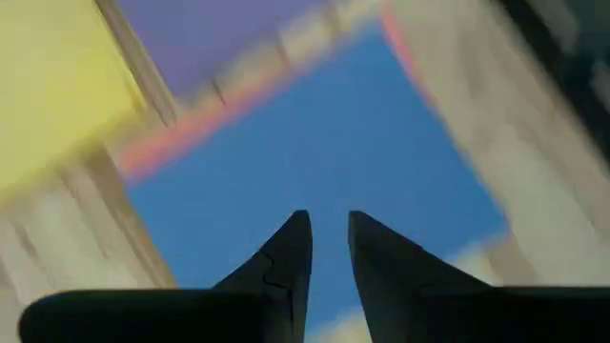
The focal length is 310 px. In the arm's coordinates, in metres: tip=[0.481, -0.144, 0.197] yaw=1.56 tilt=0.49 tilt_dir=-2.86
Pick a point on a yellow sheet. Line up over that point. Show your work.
Yellow sheet: at (69, 90)
Going straight down, the gripper lands at: (345, 214)
Gap right in the image ~ -0.303 m
Gap up in the image ~ 0.135 m
Image right, in the arm's axes = (cos(yaw), sin(yaw)) = (cos(1.56), sin(1.56)) = (0.011, 1.000)
Image up, in the arm's axes = (-sin(yaw), cos(yaw)) = (-1.000, 0.011)
Move = gap right * image right + gap up * image up = -0.303 * (0.011, 1.000) + 0.135 * (-1.000, 0.011) = (-0.138, -0.302) m
Goal = tip + move = (0.481, -0.144) + (-0.138, -0.302) = (0.343, -0.446) m
Distance to move = sqrt((-0.138)**2 + (-0.302)**2) = 0.332 m
Lined up to begin with (within 0.02 m)? 0.332 >= 0.02, so no
